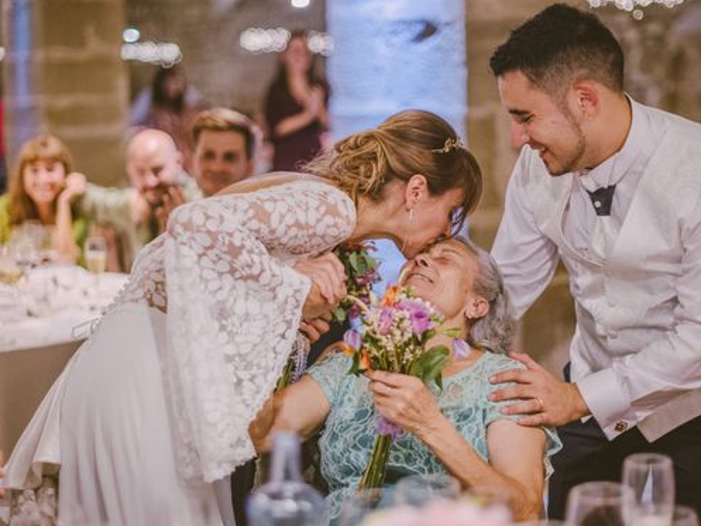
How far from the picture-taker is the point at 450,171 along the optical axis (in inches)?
103

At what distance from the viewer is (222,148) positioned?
17.1ft

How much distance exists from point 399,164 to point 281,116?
7401 millimetres

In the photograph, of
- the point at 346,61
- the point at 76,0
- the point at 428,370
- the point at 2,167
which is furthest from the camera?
the point at 2,167

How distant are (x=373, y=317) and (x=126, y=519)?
713mm

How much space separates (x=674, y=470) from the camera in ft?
9.85

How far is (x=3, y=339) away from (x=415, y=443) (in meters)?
1.94

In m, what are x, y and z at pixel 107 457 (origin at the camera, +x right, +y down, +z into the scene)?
(-0.48, 0.38, 2.41)

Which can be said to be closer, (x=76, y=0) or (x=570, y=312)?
(x=570, y=312)

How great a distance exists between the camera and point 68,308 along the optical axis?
4.64 meters

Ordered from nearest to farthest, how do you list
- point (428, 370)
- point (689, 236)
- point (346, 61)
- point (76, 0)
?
point (428, 370) → point (689, 236) → point (346, 61) → point (76, 0)

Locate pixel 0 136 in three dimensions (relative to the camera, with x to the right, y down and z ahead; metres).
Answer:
(-3.38, -1.23, 11.87)

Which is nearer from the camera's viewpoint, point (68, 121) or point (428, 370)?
point (428, 370)

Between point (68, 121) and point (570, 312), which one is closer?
point (570, 312)

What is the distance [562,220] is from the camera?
10.2 ft

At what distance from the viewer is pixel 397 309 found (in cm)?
217

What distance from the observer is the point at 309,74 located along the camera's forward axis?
391 inches

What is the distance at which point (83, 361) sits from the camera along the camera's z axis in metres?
2.44

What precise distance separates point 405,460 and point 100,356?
2.15 ft

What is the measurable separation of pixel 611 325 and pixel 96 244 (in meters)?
2.60

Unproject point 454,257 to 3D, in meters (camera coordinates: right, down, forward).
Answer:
(0.22, -0.01, 2.62)

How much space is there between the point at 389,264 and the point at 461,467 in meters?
1.70

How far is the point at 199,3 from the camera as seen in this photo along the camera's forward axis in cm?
1267
